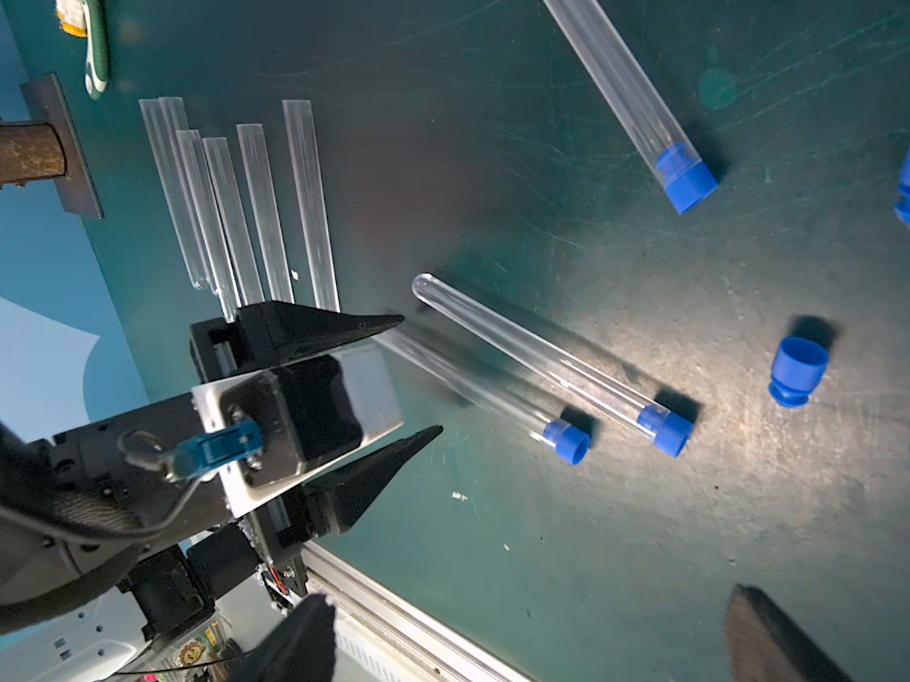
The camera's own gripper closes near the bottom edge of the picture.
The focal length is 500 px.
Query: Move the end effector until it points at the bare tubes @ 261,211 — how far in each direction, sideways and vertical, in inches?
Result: left 7.5 in, up 0.2 in
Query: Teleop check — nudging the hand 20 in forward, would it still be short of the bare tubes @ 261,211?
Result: no
